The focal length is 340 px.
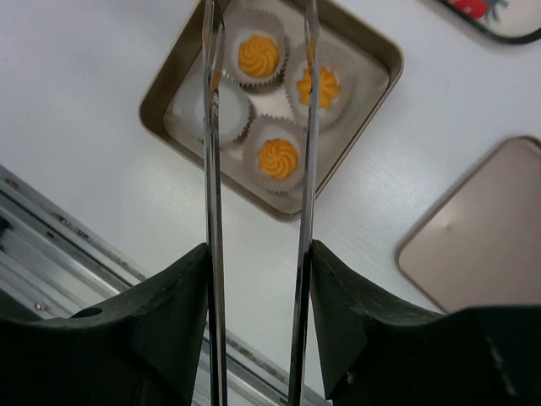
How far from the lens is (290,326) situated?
377 millimetres

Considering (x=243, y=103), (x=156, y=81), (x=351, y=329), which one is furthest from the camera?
(x=243, y=103)

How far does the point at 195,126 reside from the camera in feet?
1.126

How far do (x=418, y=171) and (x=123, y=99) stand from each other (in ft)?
1.057

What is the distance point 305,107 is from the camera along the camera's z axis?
34.0 cm

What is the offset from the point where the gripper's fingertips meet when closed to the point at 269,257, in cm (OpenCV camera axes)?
(0.2, 3.8, 22.0)

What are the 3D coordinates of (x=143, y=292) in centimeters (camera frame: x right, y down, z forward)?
(-3.5, 2.3, 9.0)

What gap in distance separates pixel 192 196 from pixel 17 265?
0.778 ft

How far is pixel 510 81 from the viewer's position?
0.322 metres

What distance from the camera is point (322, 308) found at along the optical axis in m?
0.107

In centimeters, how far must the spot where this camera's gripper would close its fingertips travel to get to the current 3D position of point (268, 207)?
20.1

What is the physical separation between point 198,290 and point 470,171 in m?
0.323

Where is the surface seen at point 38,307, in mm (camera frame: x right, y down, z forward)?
(-286, 125, 403)

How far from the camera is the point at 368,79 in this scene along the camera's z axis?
1.097 ft

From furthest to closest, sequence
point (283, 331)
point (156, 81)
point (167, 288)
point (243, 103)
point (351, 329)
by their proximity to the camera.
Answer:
point (283, 331) > point (243, 103) > point (156, 81) > point (167, 288) > point (351, 329)

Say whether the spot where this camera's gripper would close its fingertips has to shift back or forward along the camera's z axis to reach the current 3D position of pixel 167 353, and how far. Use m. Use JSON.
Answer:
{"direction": "back", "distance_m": 0.065}

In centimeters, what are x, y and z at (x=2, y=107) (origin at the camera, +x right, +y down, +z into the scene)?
(-30.6, -11.1, 37.5)

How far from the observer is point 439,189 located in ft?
1.123

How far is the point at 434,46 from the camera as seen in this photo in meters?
0.325

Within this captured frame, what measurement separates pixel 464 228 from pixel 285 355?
0.786 ft

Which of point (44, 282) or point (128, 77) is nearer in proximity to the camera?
point (128, 77)

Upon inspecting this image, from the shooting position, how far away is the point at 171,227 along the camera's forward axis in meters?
0.376

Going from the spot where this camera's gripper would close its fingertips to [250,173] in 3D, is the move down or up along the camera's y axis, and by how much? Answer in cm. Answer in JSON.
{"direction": "up", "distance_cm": 5.1}

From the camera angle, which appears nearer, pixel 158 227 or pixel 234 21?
pixel 234 21

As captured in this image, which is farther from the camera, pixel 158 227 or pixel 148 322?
pixel 158 227

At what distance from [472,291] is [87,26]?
0.498m

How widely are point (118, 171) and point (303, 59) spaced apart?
23.3 centimetres
